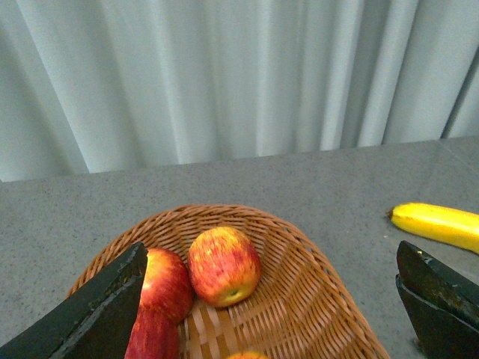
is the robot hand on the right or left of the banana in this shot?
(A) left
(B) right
(A) left

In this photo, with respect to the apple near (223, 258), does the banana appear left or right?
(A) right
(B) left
(A) right

